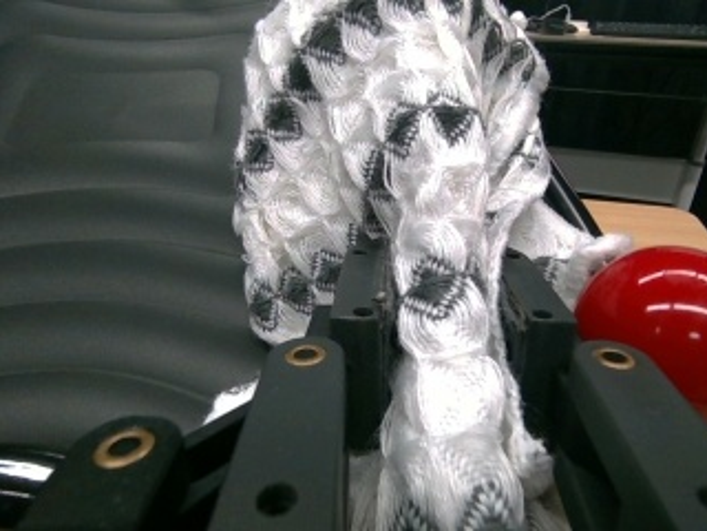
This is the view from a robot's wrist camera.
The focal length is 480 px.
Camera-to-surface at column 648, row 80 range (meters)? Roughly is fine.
1.4 m
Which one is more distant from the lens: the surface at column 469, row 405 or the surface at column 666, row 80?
The surface at column 666, row 80
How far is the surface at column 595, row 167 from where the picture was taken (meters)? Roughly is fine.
1.6 m
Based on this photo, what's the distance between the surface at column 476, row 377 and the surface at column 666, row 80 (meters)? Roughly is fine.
1.7 m
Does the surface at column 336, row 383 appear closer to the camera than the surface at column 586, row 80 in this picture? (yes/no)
Yes
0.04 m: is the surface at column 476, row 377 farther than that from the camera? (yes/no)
Yes
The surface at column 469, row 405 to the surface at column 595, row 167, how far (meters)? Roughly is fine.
1.7 m
